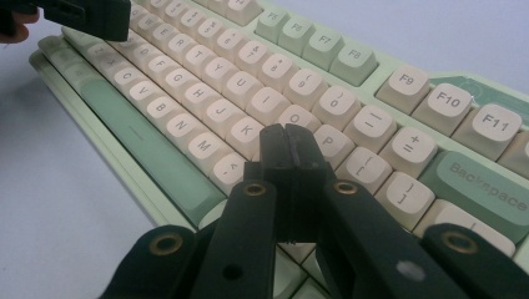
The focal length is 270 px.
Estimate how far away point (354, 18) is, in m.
0.211
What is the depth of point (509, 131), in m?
0.103
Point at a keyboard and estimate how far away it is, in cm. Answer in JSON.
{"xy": [226, 67], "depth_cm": 15.0}
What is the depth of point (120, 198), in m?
0.152
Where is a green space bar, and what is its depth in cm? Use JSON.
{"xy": [184, 183], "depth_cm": 12.1}
